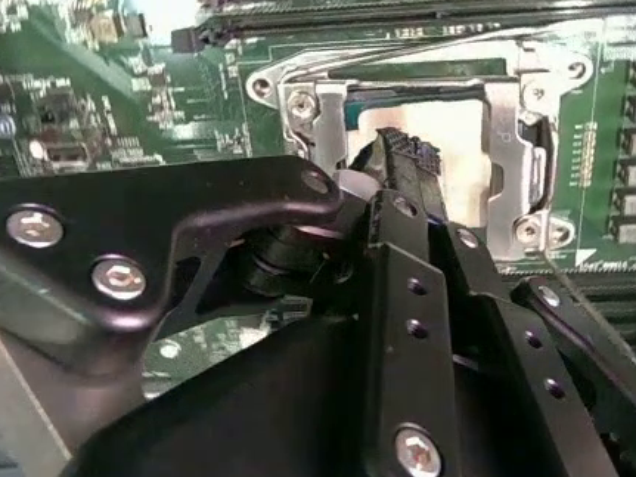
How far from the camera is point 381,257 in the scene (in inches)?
3.80

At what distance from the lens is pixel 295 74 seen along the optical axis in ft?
0.564

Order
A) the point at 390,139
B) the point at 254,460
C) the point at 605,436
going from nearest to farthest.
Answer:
1. the point at 254,460
2. the point at 605,436
3. the point at 390,139

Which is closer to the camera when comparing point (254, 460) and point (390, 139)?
point (254, 460)

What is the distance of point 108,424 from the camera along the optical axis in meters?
0.062

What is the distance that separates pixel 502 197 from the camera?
174mm

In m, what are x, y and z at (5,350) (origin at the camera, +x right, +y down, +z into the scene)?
(-0.035, 0.012, 0.068)

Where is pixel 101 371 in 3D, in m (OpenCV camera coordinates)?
(-0.025, 0.015, 0.071)

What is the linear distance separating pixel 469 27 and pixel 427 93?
22mm

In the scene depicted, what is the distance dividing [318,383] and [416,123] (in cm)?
11.3

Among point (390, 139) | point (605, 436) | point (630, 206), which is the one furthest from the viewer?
point (630, 206)

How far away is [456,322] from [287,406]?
4.7cm

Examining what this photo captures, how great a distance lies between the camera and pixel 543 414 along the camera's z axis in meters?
0.077

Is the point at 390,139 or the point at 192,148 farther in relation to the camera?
the point at 192,148

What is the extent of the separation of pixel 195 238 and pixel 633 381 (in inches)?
3.14

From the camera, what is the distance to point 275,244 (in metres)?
0.107

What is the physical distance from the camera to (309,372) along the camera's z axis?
0.077 m

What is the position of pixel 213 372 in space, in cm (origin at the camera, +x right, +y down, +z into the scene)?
(-1.2, 1.6, 7.2)

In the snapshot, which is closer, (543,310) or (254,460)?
(254,460)

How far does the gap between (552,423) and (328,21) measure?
0.126 meters

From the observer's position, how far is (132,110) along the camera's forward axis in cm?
18.7

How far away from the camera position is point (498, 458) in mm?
77

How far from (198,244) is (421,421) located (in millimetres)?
43
